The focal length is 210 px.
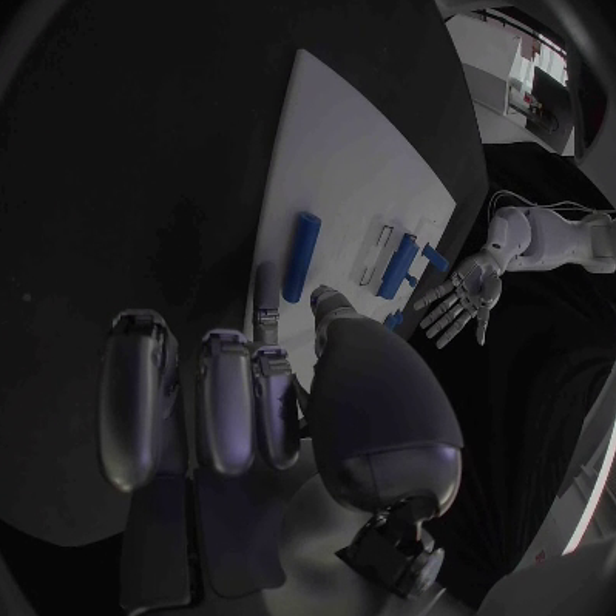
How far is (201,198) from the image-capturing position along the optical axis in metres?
0.09

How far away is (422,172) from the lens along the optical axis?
0.572ft

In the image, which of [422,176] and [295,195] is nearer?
[295,195]

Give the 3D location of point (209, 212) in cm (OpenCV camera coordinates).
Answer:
(-4.9, -3.9, 9.3)

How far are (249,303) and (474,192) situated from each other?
18.73 inches

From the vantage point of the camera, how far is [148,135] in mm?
58

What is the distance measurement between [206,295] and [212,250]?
0.03 meters

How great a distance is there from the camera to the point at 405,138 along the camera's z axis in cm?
13.5

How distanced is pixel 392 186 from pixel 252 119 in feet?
0.42

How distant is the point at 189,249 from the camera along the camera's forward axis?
97 mm

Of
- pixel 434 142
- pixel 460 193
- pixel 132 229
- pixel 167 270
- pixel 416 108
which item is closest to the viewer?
pixel 132 229

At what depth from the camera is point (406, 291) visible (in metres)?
0.32

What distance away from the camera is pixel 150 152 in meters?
0.06

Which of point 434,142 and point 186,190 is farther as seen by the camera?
point 434,142

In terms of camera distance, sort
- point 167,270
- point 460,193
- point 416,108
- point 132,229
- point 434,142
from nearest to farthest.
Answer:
point 132,229
point 167,270
point 416,108
point 434,142
point 460,193

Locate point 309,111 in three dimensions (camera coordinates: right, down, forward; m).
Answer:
(0.002, -0.080, 0.089)

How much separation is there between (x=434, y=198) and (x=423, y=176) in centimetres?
5.5

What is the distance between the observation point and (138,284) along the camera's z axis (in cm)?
8.7

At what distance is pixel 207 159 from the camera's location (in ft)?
0.26

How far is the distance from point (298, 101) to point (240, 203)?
5.1cm

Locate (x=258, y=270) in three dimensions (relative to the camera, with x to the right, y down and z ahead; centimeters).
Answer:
(-3.1, -1.9, 12.8)

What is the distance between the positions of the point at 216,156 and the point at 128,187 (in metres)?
0.04

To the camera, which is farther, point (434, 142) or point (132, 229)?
point (434, 142)
